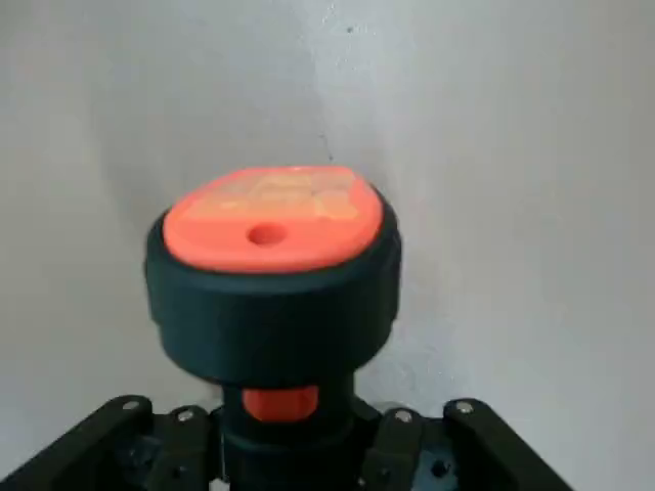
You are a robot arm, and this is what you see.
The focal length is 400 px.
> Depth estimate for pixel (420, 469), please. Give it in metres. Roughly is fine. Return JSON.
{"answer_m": 0.08}
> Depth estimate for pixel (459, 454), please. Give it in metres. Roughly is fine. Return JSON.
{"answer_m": 0.10}
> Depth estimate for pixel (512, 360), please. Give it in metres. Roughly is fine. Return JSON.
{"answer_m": 0.20}
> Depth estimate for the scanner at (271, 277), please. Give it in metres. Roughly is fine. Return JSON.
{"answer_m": 0.07}
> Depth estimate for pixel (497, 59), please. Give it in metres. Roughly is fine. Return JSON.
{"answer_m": 0.18}
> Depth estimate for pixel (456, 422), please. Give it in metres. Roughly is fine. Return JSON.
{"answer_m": 0.10}
